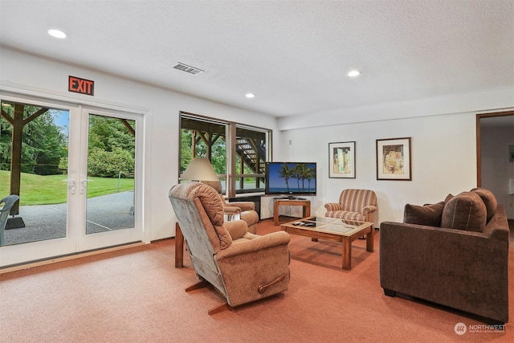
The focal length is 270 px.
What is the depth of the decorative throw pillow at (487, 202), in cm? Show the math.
Edge pixels: (473, 188), (491, 219)
Physical span ≈ 33.5 cm
Span in pixels = √((491 − 473)² + (219 − 188)²) = 36 px
Distance = focal length × physical span / span in pixels = 270 × 33.5 / 36 = 251.2 cm
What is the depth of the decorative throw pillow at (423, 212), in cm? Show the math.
Edge pixels: (404, 209), (442, 214)
Physical span ≈ 33.9 cm
Span in pixels = √((442 − 404)² + (214 − 209)²) = 38 px
Distance = focal length × physical span / span in pixels = 270 × 33.9 / 38 = 240.9 cm
